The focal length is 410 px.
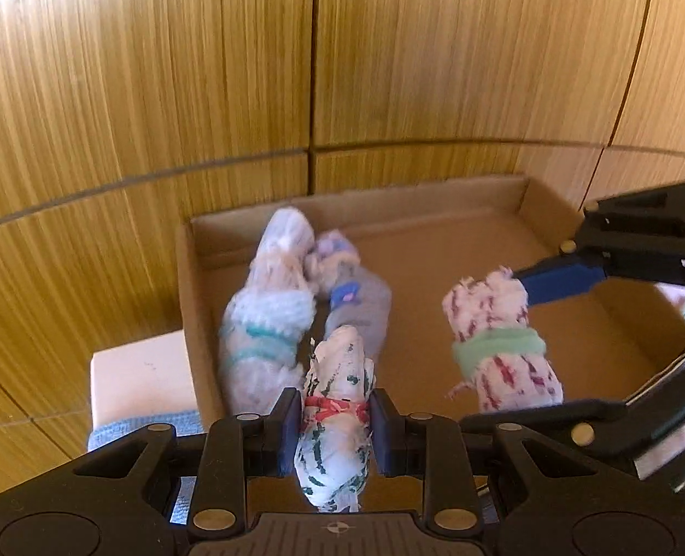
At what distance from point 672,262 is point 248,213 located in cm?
25.8

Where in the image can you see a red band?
(337, 407)

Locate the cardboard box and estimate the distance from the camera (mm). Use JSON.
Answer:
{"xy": [491, 202], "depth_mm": 360}

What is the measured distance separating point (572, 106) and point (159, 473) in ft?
1.362

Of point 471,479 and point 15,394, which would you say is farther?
point 15,394

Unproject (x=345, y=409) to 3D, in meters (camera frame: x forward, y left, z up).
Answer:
(0.122, -0.001, -0.040)

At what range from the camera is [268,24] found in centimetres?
21.4

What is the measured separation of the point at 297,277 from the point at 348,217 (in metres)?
0.101

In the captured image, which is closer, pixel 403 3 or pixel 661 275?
pixel 661 275

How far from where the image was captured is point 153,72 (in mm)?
211

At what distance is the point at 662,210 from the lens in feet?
0.424

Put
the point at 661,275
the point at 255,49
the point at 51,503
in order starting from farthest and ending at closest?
1. the point at 255,49
2. the point at 661,275
3. the point at 51,503

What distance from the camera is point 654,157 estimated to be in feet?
1.349

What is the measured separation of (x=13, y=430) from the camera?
1.088ft

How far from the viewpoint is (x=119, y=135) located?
227 mm

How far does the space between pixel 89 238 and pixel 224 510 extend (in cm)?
26.8

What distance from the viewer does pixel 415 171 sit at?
32.3cm

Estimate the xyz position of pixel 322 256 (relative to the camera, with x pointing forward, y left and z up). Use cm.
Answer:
(27.5, 1.3, 1.4)

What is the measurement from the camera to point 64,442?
0.374 m
